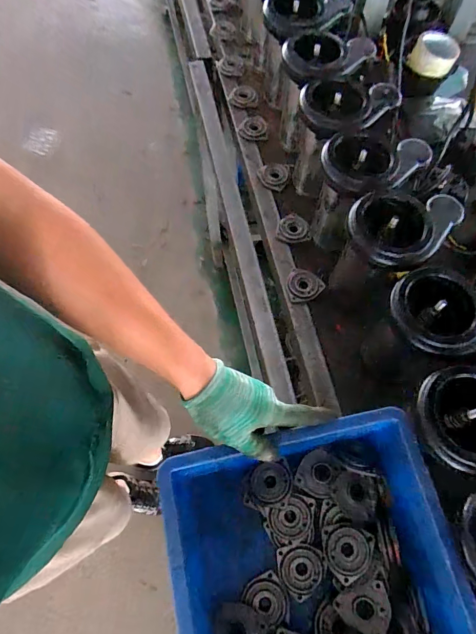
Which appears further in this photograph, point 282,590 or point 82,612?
point 82,612

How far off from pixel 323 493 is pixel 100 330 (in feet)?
1.14

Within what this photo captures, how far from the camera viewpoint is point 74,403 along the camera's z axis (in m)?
0.35

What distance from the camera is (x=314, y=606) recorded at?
0.44 metres

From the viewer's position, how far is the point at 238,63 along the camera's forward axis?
0.95m

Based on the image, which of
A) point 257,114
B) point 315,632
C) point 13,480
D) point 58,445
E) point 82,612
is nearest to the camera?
point 13,480

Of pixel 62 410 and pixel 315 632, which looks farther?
pixel 315 632

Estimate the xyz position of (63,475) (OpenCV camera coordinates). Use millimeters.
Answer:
(-160, 147, 343)

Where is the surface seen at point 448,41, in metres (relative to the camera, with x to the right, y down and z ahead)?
(0.462, -0.602, 0.830)

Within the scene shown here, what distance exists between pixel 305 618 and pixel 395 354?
382 mm

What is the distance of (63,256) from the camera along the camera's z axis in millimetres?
351

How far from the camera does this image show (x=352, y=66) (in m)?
0.69

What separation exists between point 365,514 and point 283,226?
501 millimetres

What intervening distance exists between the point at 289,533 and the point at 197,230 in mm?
1503

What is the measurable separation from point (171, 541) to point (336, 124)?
0.64 metres

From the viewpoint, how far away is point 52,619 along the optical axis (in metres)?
1.12

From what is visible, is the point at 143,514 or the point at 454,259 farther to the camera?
the point at 143,514

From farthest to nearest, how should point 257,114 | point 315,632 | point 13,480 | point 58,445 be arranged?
point 257,114 > point 315,632 > point 58,445 > point 13,480

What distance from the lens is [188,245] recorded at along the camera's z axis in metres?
1.67

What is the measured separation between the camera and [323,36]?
2.309 ft

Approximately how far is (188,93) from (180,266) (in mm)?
952

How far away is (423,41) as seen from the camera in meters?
0.84

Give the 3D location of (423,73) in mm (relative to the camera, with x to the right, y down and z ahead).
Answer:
(421, -546, 851)
